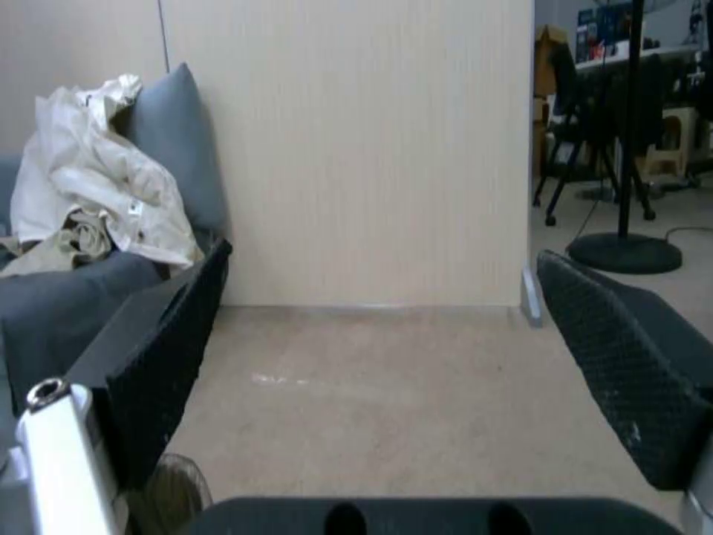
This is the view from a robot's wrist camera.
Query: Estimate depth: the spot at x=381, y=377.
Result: 99.8 cm
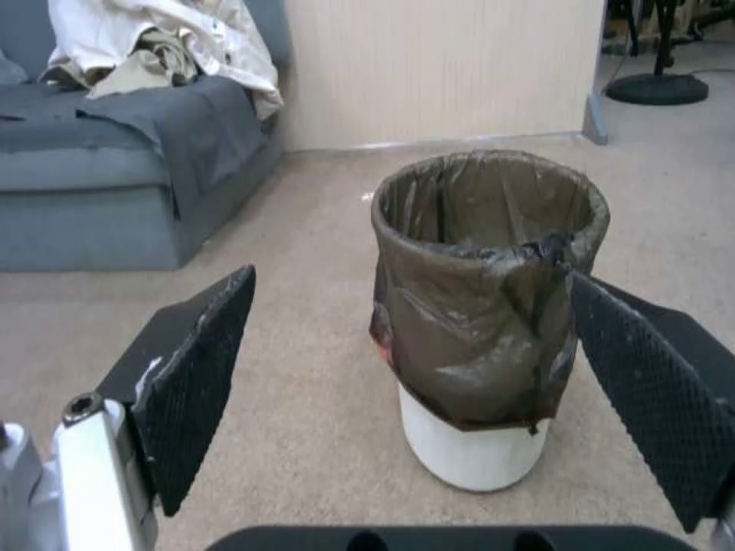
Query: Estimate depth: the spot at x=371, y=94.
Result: 142.5 cm
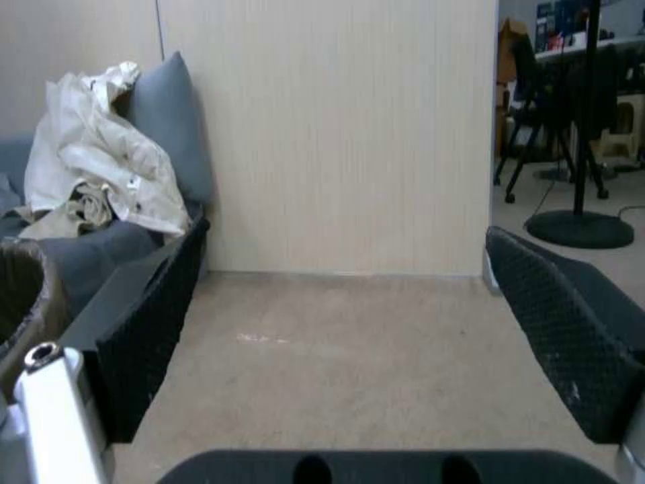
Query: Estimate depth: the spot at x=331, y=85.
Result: 122.9 cm
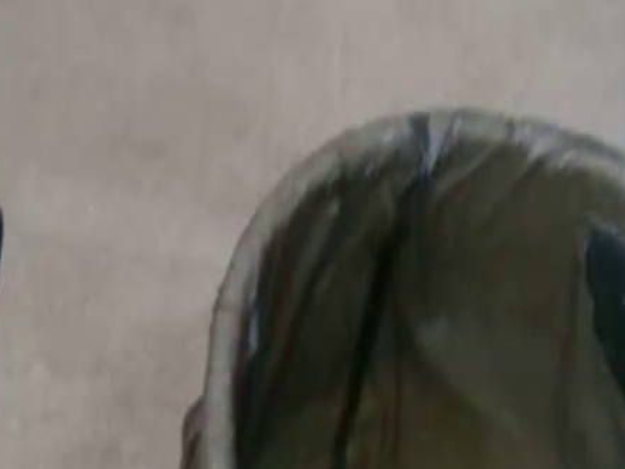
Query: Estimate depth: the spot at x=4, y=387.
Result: 46.5 cm
